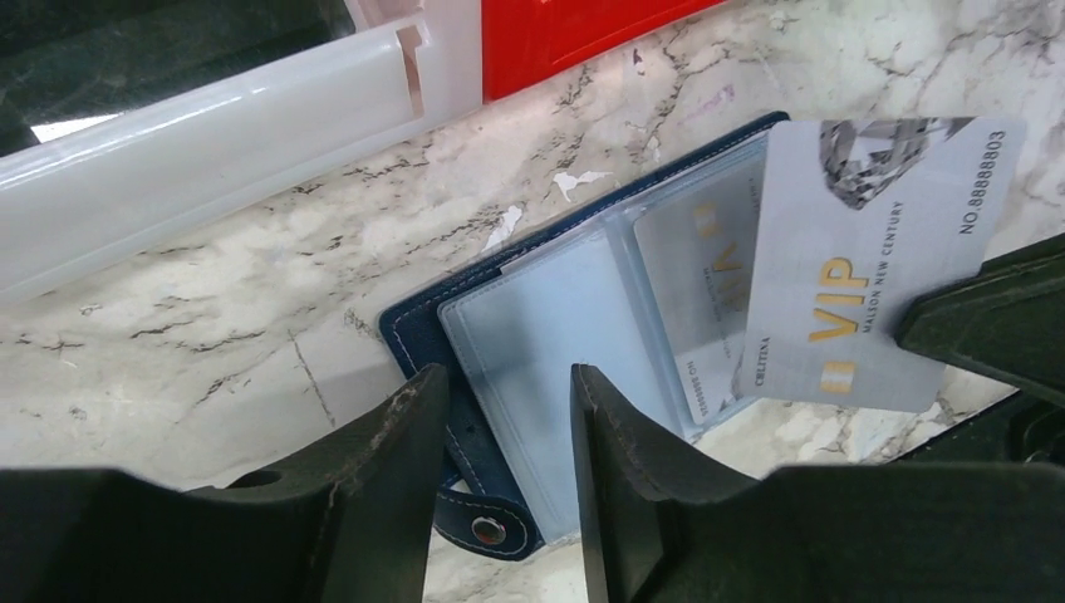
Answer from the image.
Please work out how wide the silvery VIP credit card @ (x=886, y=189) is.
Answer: roughly 2.1 inches
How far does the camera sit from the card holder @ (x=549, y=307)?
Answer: Its depth is about 6.6 inches.
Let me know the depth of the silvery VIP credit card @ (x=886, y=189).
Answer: Roughly 5.3 inches.
